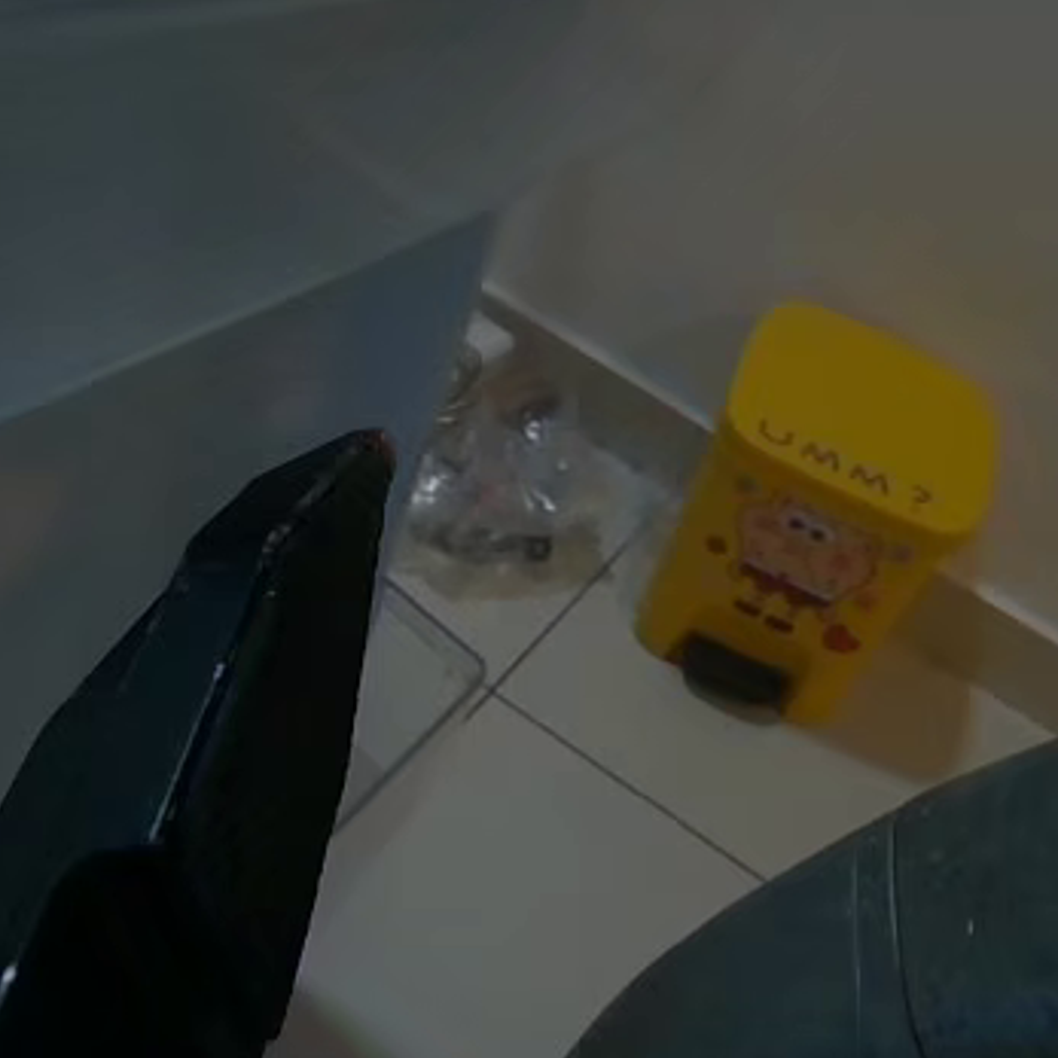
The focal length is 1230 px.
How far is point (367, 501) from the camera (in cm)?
10.6
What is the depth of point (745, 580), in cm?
101.5
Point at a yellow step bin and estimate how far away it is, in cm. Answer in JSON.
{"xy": [815, 510], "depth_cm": 95.6}
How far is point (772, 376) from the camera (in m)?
1.001
